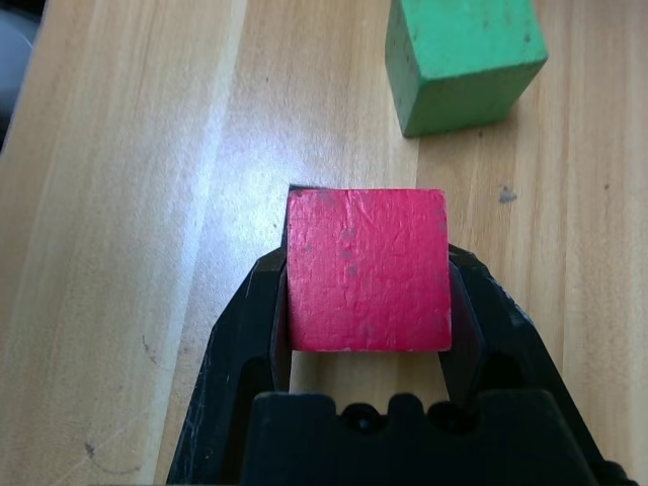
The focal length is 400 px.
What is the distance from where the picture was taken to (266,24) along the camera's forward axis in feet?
0.558

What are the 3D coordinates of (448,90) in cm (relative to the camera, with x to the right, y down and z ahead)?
(4.2, -4.9, 12.9)

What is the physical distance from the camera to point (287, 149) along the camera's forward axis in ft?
0.524

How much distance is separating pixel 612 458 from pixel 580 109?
127 mm

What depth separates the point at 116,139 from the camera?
16.2 centimetres

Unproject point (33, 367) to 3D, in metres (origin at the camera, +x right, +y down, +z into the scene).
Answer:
(-0.105, 0.046, 0.144)

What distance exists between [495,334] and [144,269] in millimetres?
124

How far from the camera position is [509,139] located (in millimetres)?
156

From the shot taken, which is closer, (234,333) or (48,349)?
(234,333)

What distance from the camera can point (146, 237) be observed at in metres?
0.154

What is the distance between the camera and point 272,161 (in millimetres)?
159

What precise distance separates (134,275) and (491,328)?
126 millimetres

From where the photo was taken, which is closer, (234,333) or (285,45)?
(234,333)

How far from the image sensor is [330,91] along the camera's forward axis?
163 mm

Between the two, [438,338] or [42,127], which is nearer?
[438,338]

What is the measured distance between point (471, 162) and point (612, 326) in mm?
77

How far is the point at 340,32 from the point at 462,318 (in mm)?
133

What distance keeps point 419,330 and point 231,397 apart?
50 mm

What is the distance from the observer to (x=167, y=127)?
0.162 meters

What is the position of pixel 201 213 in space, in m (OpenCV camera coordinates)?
(-0.046, -0.012, 0.156)

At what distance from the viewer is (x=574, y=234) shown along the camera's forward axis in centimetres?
14.7
